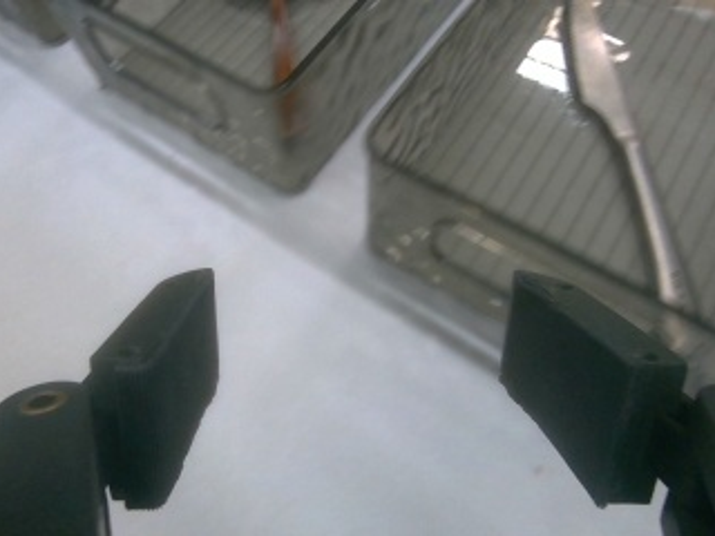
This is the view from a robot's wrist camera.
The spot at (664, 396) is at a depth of 70 mm.
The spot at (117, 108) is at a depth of 269 mm.
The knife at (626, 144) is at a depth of 261 mm.
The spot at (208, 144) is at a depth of 249 mm.
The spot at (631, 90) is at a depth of 275 mm.
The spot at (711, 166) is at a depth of 256 mm.
